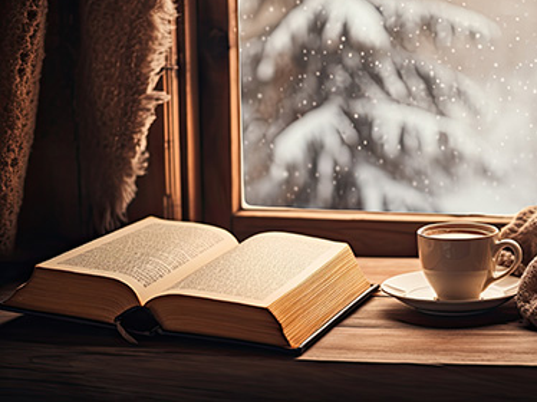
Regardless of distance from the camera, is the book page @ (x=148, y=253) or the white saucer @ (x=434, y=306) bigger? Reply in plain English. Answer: That's the book page.
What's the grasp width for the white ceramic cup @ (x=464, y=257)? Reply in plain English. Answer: My estimate is 8 centimetres.
